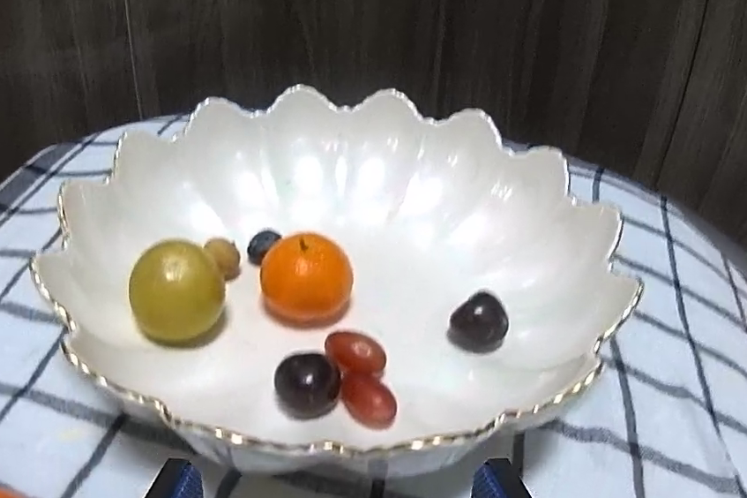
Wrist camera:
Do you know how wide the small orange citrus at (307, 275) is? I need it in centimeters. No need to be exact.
roughly 4 cm
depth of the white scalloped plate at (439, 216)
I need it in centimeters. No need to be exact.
roughly 33 cm
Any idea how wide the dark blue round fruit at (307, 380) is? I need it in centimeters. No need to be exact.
roughly 3 cm
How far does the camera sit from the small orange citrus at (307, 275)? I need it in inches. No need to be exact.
roughly 10 in
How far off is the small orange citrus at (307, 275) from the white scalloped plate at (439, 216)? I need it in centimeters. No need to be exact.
roughly 12 cm
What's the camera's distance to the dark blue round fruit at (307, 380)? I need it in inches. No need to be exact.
roughly 9 in
